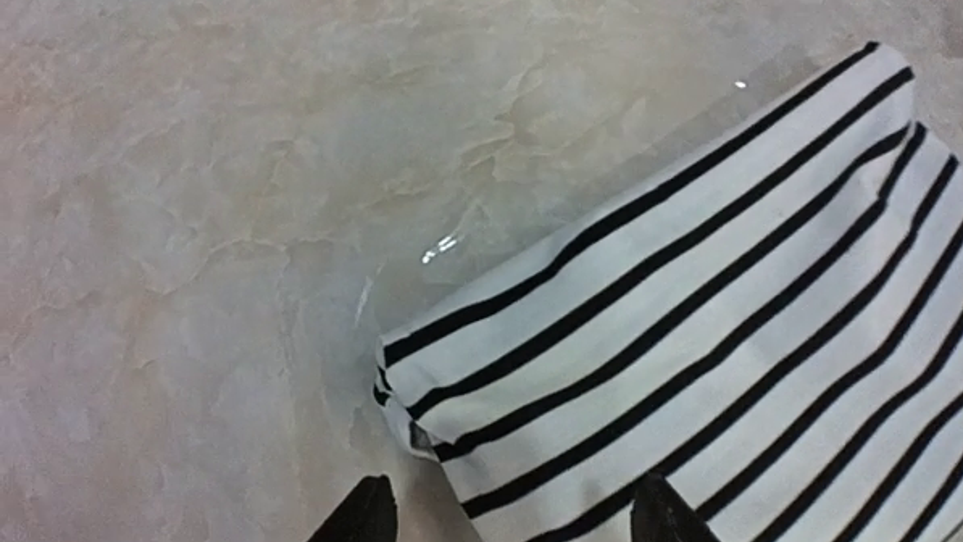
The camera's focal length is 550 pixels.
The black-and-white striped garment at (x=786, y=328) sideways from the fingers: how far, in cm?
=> 8.9cm right.
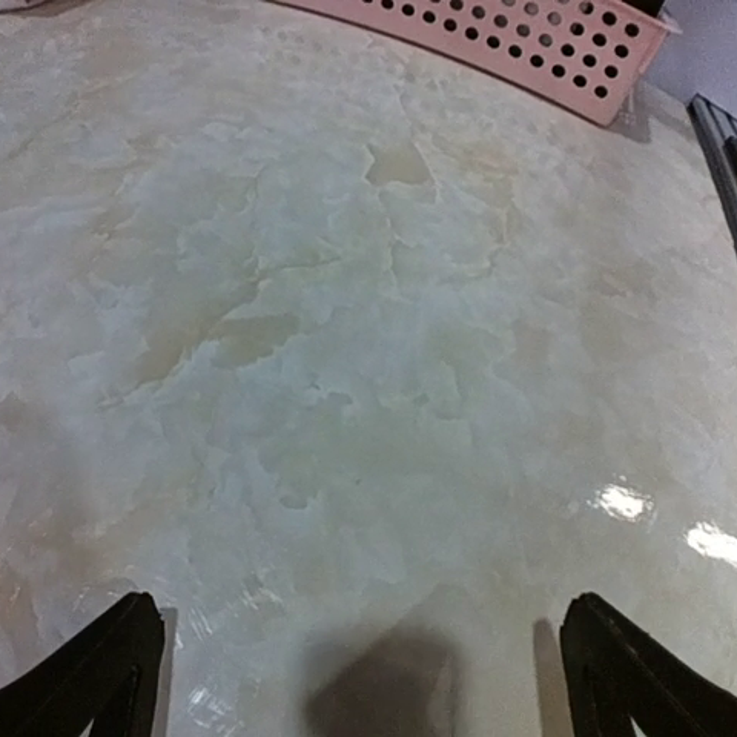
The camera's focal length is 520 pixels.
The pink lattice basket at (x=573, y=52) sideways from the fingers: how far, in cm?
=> 12.8cm right.
